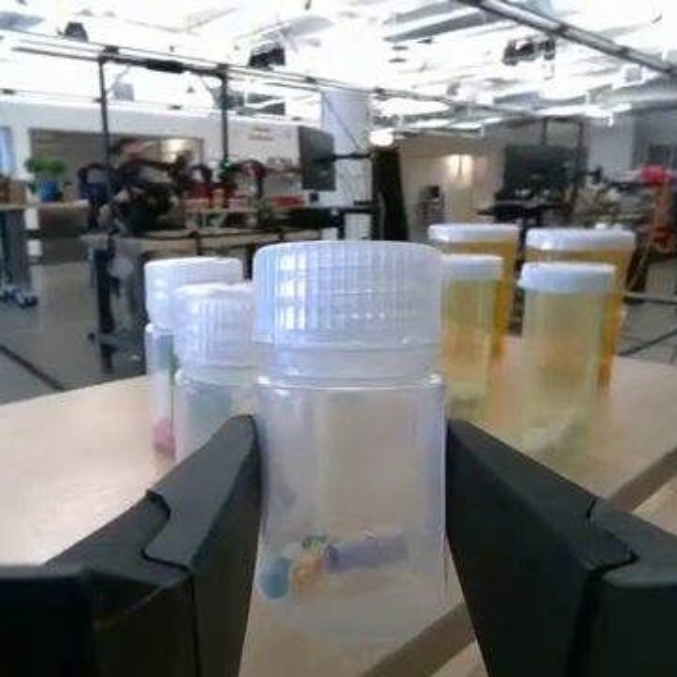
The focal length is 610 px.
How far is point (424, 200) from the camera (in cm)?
492.1
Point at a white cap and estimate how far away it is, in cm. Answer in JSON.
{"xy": [557, 279], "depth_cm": 18.8}
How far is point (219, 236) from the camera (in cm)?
331.2
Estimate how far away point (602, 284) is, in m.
0.188
